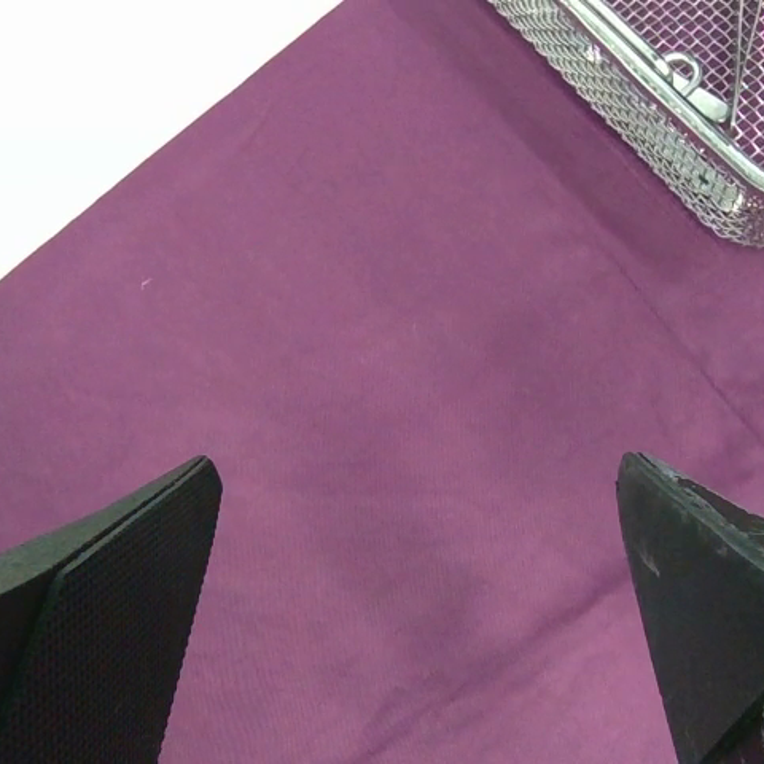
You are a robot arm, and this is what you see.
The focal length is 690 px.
Left or right of the claw is the cloth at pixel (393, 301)?
left

Suppose you drive the end effector forward by 25 centimetres. Would you still come up short of the cloth?
no

